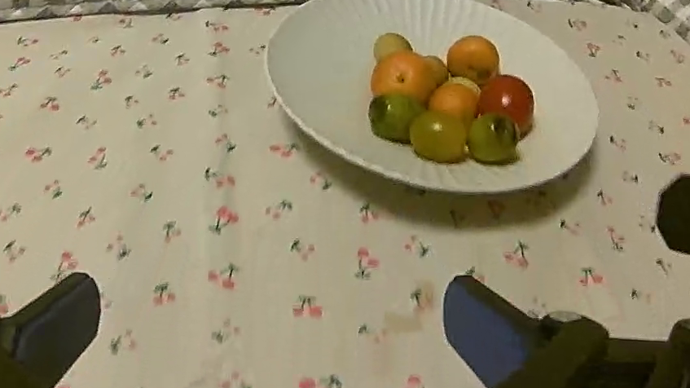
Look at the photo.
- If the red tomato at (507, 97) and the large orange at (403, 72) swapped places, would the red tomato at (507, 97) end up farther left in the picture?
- yes
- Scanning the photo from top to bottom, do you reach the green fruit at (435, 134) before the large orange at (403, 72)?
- no
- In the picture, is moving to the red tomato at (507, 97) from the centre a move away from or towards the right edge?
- towards
